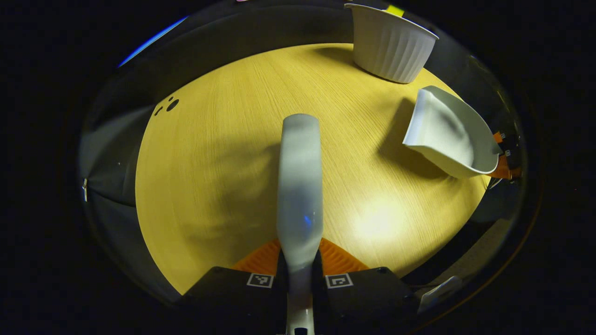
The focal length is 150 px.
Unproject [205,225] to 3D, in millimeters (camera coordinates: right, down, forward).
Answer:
(-145, 98, 184)

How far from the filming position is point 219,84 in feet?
0.946

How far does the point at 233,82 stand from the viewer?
11.16 inches

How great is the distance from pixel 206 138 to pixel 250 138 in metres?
0.092

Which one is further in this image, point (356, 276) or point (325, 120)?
point (325, 120)

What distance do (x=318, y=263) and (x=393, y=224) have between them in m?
0.140

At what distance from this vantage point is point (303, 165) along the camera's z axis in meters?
0.108

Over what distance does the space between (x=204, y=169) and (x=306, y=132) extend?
191 millimetres

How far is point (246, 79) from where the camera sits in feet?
0.922

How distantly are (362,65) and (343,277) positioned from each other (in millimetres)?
421

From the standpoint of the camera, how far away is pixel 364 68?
25.2 cm

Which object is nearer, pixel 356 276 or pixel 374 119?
pixel 356 276

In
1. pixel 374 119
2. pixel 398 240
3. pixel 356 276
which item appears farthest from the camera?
pixel 374 119

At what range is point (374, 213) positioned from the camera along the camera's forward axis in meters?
0.173

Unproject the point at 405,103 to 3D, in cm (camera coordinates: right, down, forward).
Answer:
(22.8, -16.0, 22.6)

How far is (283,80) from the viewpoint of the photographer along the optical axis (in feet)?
0.870

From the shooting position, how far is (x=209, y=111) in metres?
0.254

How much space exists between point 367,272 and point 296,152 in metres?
0.110

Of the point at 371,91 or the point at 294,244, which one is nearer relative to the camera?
the point at 294,244

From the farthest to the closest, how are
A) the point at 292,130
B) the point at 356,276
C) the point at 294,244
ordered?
1. the point at 292,130
2. the point at 294,244
3. the point at 356,276

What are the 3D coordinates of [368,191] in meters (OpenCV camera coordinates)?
(0.094, 0.032, 0.184)

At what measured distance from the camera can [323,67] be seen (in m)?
0.276

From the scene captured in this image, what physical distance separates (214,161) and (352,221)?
0.229 meters
